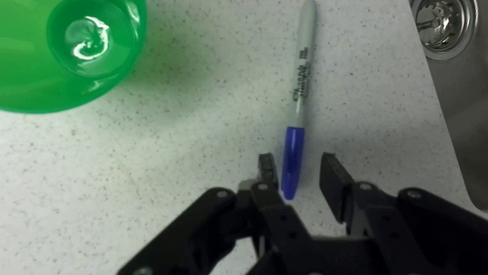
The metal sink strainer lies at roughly 40 cm from the camera.
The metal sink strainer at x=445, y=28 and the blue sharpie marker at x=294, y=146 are 37 cm apart.
